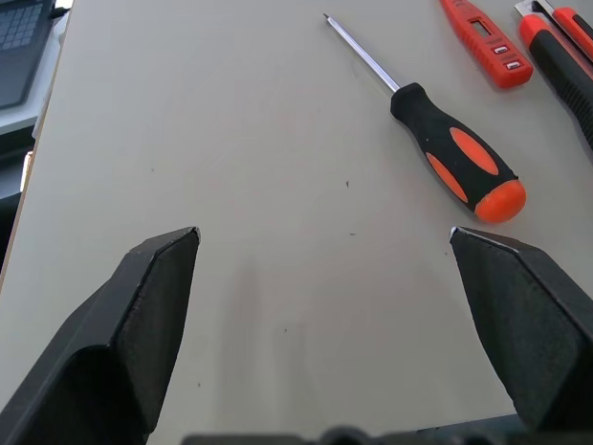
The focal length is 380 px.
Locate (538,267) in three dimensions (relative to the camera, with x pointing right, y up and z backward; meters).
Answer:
(0.045, -0.008, -0.070)

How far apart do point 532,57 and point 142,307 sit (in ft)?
0.781

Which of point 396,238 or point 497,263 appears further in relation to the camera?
point 396,238

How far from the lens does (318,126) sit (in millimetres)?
206

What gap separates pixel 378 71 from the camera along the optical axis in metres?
0.217

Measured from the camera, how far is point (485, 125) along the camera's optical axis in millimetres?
191

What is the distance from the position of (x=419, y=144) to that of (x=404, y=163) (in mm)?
11

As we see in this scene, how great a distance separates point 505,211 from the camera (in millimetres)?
153

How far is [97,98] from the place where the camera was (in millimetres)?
248

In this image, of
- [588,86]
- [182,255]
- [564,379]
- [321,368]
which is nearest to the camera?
[564,379]

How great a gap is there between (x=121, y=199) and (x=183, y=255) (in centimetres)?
13.2

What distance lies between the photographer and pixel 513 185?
0.495 feet

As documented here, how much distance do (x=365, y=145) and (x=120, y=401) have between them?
6.43 inches

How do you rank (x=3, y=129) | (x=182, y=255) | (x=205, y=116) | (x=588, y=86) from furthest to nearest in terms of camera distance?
1. (x=3, y=129)
2. (x=205, y=116)
3. (x=588, y=86)
4. (x=182, y=255)

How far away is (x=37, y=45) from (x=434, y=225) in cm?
69.3

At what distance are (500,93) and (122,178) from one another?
21.1 centimetres

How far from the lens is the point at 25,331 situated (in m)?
0.176

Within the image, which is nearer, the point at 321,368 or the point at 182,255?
the point at 182,255

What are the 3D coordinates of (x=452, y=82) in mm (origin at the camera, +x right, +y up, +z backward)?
(86, 77, -207)

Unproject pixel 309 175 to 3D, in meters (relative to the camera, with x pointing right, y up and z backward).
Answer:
(0.006, 0.024, -0.191)

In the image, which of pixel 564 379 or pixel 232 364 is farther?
pixel 232 364

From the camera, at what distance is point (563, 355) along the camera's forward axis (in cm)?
6.1

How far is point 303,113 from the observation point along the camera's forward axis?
0.212 m
